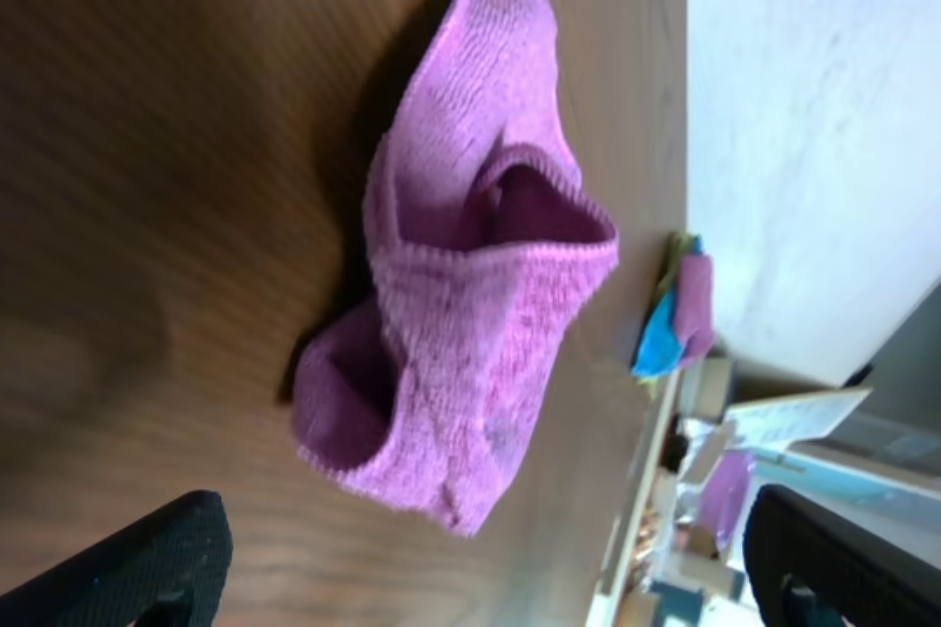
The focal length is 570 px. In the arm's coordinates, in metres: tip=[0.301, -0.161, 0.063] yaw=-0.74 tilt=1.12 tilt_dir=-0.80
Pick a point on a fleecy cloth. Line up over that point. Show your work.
Fleecy cloth: at (424, 375)
Where the gripper would land: (172, 392)
Error right in the picture ≈ 0.037 m
Error up in the picture ≈ -0.005 m (measured in the arm's xy plane; from this camera angle, the point appears above the landing spot)
Picture right, in the arm's axes = (cos(yaw), sin(yaw)) = (cos(-0.74), sin(-0.74)) = (0.738, -0.674)
Picture up, in the arm's axes = (-sin(yaw), cos(yaw)) = (0.674, 0.738)
Move = error right × picture right + error up × picture up = 0.037 × (0.738, -0.674) + (-0.005) × (0.674, 0.738) = (0.024, -0.029) m
Goal = tip + move = (0.301, -0.161) + (0.024, -0.029) = (0.325, -0.190) m
Distance to move = √(0.024² + (-0.029)²) = 0.038 m
Lined up before moving (within 0.02 m)? 0.038 ≥ 0.02, so no
